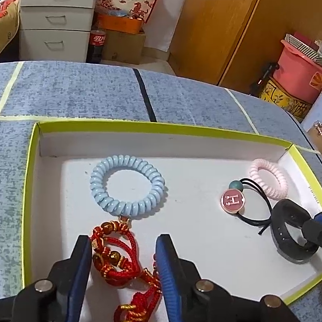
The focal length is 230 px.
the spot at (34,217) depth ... 11.5 centimetres.
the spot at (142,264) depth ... 13.2 centimetres.
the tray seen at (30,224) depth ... 10.4 centimetres.
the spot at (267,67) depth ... 97.7 centimetres.
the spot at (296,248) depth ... 16.0 centimetres.
